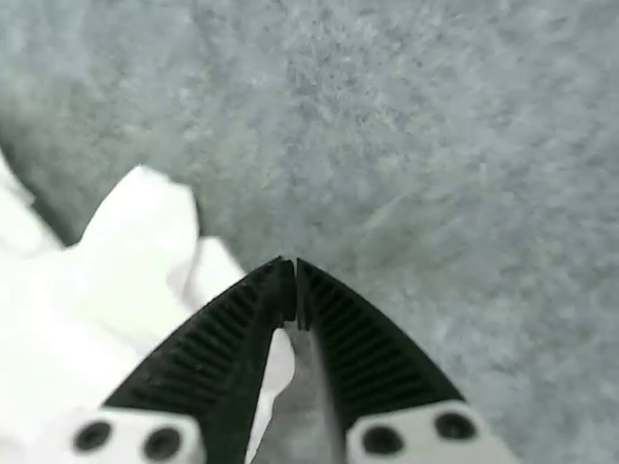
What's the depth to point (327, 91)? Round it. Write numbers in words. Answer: thirteen centimetres
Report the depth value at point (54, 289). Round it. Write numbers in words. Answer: fourteen centimetres
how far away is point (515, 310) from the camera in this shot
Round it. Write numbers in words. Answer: seventeen centimetres
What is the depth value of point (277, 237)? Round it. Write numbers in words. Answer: sixteen centimetres
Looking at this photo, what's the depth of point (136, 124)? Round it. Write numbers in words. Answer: fourteen centimetres
